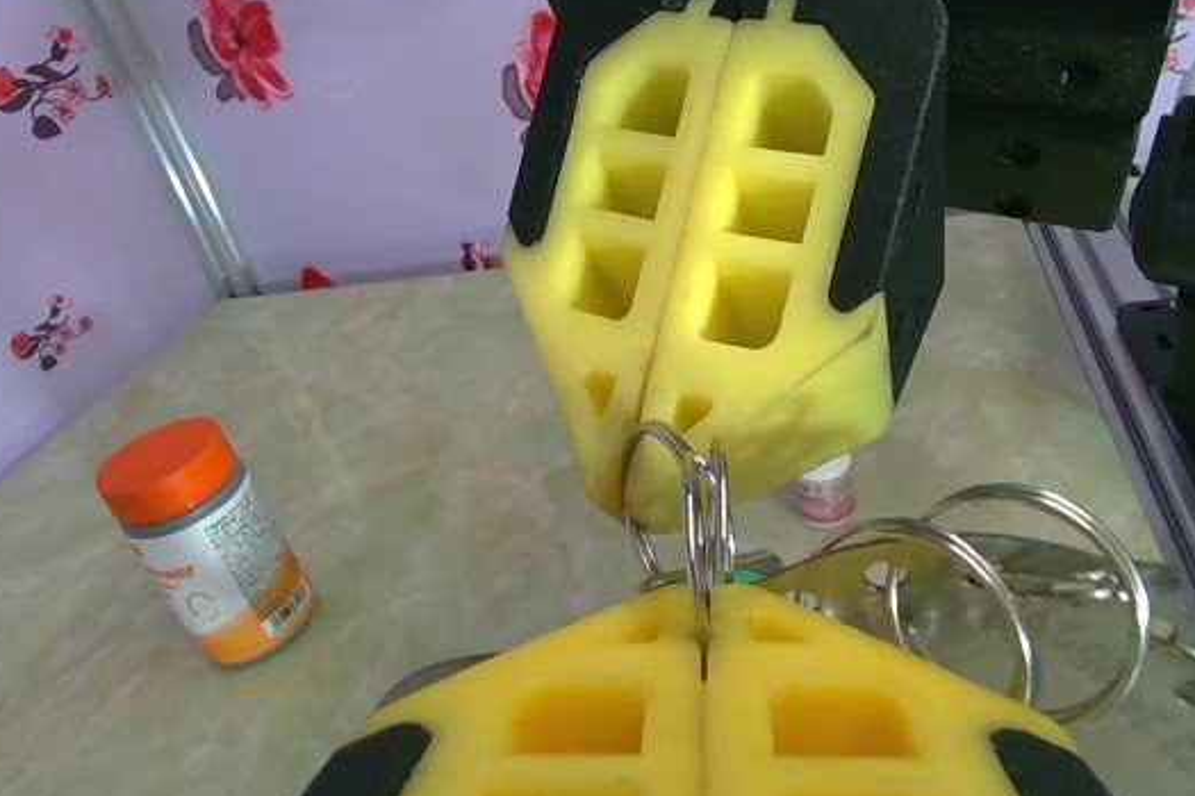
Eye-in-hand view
- Give an estimate of the overall length of the bottle near x=180, y=492. Use millimetres. Roughly is fine.
- 114 millimeters
